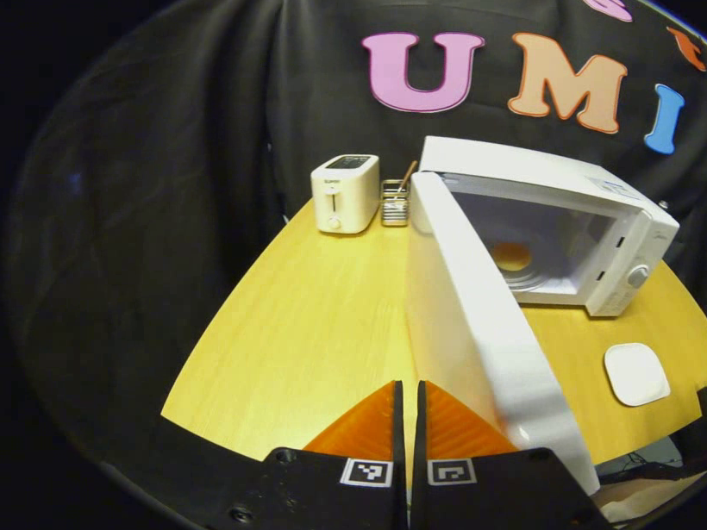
what depth is the surface at x=221, y=106 at
No need to be exact.
56 centimeters
How far back from the surface at x=218, y=406 is the surface at x=351, y=134 along the optical axis? No need to be exact.
47 centimeters
Tell me if the surface at x=208, y=427 is beyond 70 centimeters from the camera. Reply YES or NO.
NO
depth of the surface at x=272, y=379
No need to be exact.
35 centimeters
